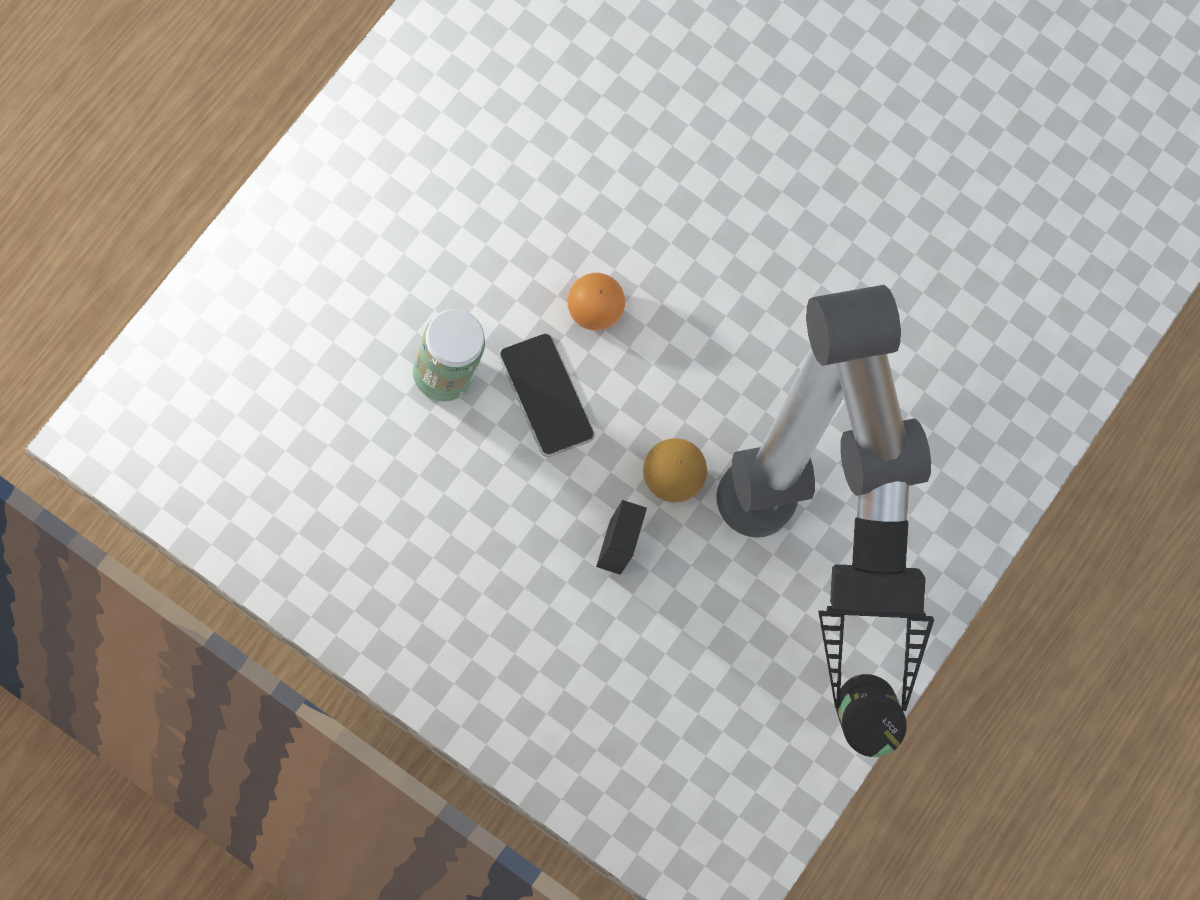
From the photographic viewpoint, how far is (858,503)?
343.0 cm

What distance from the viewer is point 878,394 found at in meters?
3.313

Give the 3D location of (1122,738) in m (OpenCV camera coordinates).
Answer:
(0.784, 0.433, 4.517)

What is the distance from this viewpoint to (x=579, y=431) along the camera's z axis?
12.368ft

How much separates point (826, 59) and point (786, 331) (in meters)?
0.389

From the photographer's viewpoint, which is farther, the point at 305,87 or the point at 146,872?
the point at 305,87

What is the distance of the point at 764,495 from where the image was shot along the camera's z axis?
11.975ft

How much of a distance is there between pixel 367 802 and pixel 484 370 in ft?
2.075

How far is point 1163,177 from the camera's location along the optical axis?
4.014 m

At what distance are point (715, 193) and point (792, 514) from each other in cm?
44.7

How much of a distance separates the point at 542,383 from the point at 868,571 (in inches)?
22.31

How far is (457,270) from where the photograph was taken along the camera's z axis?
12.516 ft

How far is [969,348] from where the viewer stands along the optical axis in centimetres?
389.7

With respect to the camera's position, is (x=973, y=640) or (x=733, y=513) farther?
(x=973, y=640)

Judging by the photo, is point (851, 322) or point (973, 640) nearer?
point (851, 322)

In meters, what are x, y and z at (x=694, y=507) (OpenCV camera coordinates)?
(0.118, 0.072, 3.774)

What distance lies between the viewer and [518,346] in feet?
12.433

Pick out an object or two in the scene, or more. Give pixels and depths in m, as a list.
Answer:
- jar [871, 715]: 3.392 m
- phone [546, 394]: 3.777 m
